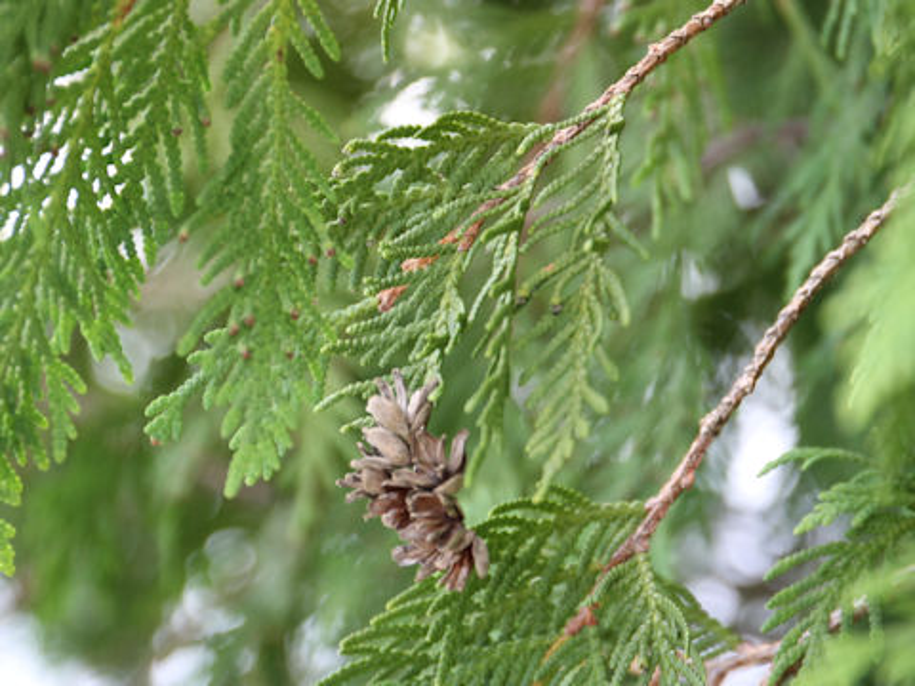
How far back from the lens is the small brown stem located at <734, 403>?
I'd estimate 18.3 centimeters.
